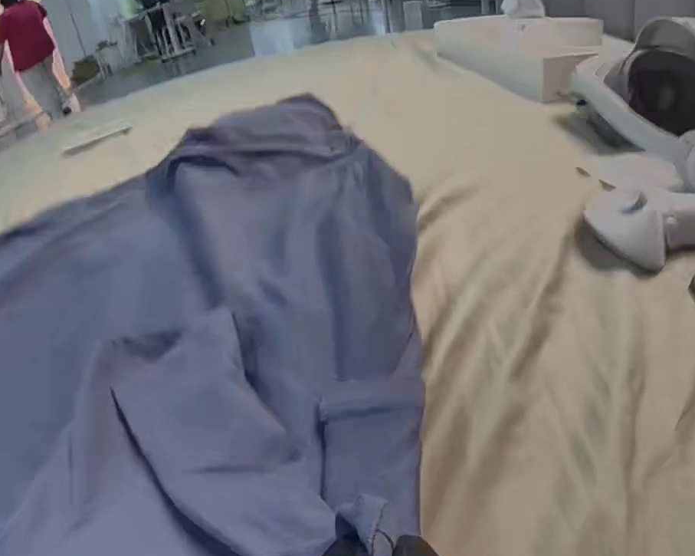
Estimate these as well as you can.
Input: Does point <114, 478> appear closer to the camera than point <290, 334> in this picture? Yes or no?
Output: Yes.
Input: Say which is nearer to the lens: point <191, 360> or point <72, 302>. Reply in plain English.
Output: The nearer one is point <191, 360>.
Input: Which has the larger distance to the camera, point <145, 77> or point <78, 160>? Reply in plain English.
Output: It would be point <145, 77>.
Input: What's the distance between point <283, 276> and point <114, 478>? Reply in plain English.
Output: Best guess: 15.1 cm.
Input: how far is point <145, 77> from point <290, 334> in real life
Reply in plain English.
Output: Approximately 530.4 cm.
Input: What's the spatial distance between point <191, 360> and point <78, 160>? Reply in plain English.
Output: Estimated: 57.8 cm.
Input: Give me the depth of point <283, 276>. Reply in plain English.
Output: 26.9 cm or so.
